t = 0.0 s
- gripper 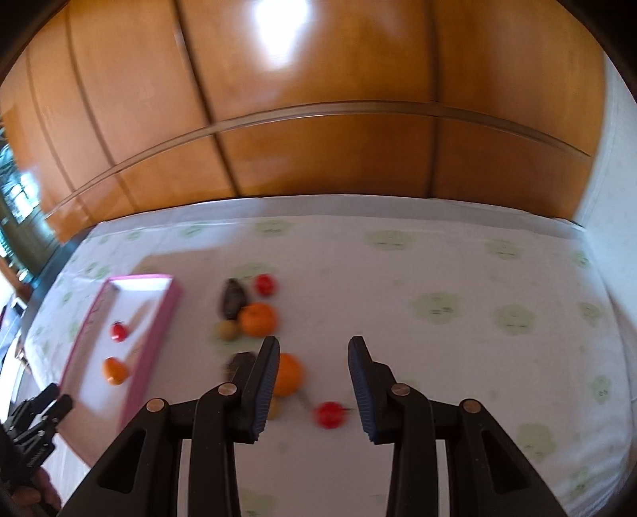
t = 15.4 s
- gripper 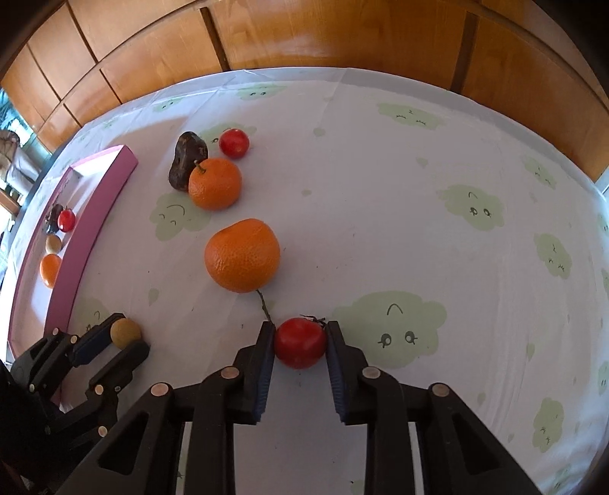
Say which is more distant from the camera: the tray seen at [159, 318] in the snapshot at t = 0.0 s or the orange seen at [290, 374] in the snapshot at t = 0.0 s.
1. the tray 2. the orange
1

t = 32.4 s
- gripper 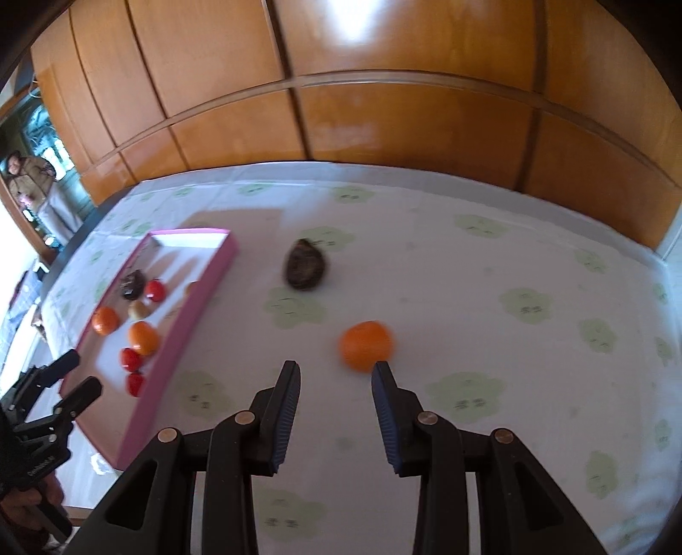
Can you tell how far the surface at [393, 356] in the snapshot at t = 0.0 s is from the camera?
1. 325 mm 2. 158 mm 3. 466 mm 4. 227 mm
4

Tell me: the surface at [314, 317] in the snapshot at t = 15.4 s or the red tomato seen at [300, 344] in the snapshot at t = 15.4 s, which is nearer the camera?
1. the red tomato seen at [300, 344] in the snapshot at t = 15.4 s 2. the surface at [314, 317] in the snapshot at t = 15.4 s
1

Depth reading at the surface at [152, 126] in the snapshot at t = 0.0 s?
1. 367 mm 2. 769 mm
1

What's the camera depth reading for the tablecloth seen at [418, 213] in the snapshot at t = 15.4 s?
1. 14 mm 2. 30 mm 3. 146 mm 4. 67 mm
3

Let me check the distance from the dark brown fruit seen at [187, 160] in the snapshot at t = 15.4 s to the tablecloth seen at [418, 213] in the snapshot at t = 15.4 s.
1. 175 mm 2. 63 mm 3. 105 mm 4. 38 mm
1

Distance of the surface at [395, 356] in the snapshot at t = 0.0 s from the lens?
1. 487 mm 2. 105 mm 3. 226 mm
3

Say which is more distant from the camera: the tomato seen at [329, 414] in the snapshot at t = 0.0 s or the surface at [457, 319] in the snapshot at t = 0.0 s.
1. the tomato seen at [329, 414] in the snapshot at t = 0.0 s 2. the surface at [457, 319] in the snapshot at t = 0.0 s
2

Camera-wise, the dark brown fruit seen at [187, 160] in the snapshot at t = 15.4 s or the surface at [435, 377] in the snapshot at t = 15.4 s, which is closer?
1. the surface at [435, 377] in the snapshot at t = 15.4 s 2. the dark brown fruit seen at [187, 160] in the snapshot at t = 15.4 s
1

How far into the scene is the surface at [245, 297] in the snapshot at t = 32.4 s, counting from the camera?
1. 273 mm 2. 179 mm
1

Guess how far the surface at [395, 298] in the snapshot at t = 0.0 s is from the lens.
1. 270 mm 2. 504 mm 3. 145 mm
1

